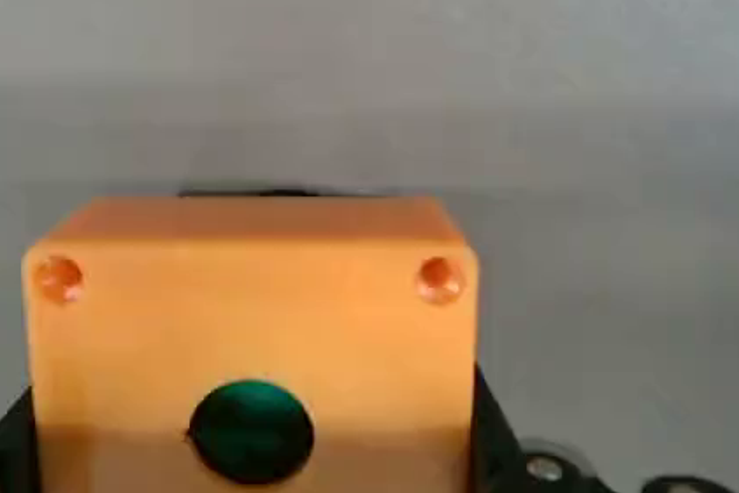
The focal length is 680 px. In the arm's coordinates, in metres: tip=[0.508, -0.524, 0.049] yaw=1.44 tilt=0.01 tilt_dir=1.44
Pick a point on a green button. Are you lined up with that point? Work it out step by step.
Green button: pixel (250, 432)
Where the gripper would land: (268, 377)
Gap right in the picture ≈ -0.001 m
Gap up in the picture ≈ 0.006 m (measured parallel to the ground, though from here the point appears below the landing spot)
Picture right, in the arm's axes = (cos(yaw), sin(yaw)) = (cos(1.44), sin(1.44)) = (0.130, 0.991)
Picture up, in the arm's axes = (-sin(yaw), cos(yaw)) = (-0.991, 0.130)
Move = gap right × picture right + gap up × picture up = -0.001 × (0.130, 0.991) + 0.006 × (-0.991, 0.130) = (-0.006, 0.000) m
New position = tip + move = (0.508, -0.524) + (-0.006, 0.000) = (0.502, -0.524) m
Distance to move = √((-0.006)² + 0.000²) = 0.006 m
Lined up (within 0.02 m)? 0.006 < 0.02, so yes
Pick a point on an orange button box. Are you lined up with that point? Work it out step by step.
Orange button box: pixel (136, 342)
Where the gripper would land: (268, 377)
Gap right in the picture ≈ -0.020 m
Gap up in the picture ≈ 0.024 m
Picture right, in the arm's axes = (cos(yaw), sin(yaw)) = (cos(1.44), sin(1.44)) = (0.130, 0.991)
Picture up, in the arm's axes = (-sin(yaw), cos(yaw)) = (-0.991, 0.130)
Move = gap right × picture right + gap up × picture up = -0.020 × (0.130, 0.991) + 0.024 × (-0.991, 0.130) = (-0.026, -0.017) m
New position = tip + move = (0.508, -0.524) + (-0.026, -0.017) = (0.482, -0.541) m
Distance to move = √((-0.026)² + (-0.017)²) = 0.031 m
Lined up (within 0.02 m)? 0.031 ≥ 0.02, so no
